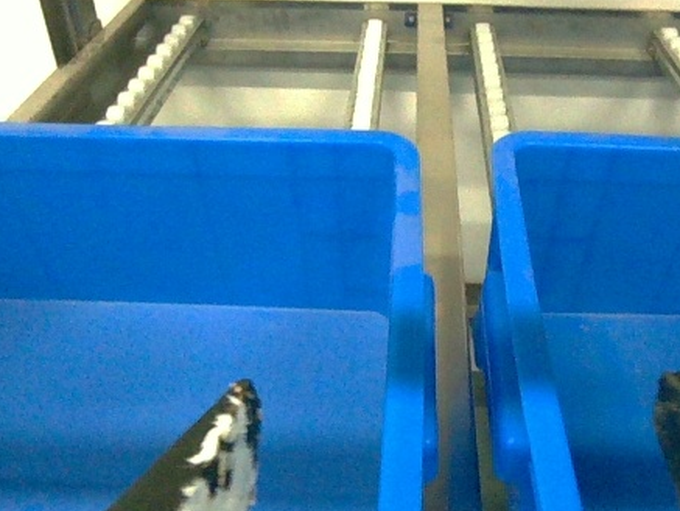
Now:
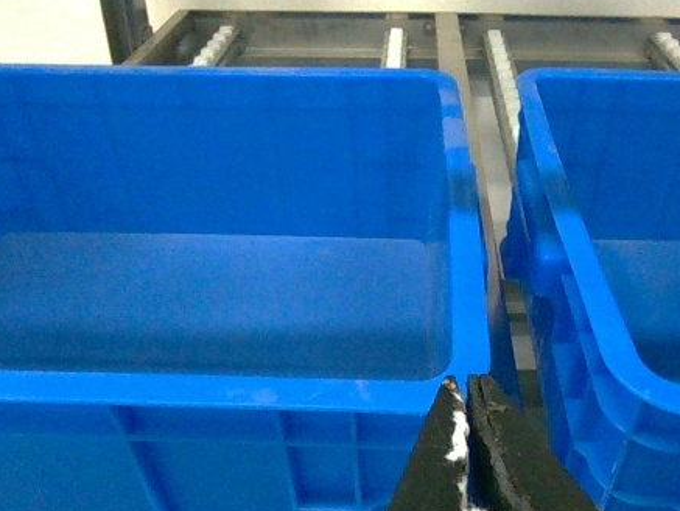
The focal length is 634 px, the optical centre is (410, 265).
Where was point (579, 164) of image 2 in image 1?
[565, 237]
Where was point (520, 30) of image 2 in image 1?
[511, 22]
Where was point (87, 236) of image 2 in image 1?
[0, 302]
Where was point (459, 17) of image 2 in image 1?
[445, 9]
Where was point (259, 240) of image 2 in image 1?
[196, 310]
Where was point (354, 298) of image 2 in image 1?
[300, 391]
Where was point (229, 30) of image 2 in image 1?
[190, 21]
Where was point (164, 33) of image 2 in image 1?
[115, 27]
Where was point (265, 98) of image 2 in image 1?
[190, 165]
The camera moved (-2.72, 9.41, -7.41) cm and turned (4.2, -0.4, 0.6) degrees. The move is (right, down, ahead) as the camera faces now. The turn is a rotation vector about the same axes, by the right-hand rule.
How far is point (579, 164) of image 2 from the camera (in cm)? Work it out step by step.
Same point in image 1: (565, 237)
Lens distortion: small
With the camera's turn undone = (565, 237) rotated by (-4.2, 0.4, -0.6) degrees = (570, 282)
Shift in y = 282 - 164 = 118 px
Pixels from centre = 282 - 265 = 17 px
Depth = (focal length * move down - pixels from centre * move ahead) / shift = (634 * 9.41 - 17 * (-7.41)) / 118 = (5965.94 - (-125.97)) / 118 = 6091.91 / 118 = 51.6 cm
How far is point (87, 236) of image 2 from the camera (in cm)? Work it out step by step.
Same point in image 1: (0, 302)
Lens distortion: small
With the camera's turn undone = (0, 302) rotated by (-4.2, 0.4, -0.6) degrees = (4, 353)
Shift in y = 353 - 236 = 117 px
Pixels from centre = 353 - 265 = 88 px
Depth = (focal length * move down - pixels from centre * move ahead) / shift = (634 * 9.41 - 88 * (-7.41)) / 117 = (5965.94 - (-652.08)) / 117 = 6618.02 / 117 = 56.6 cm
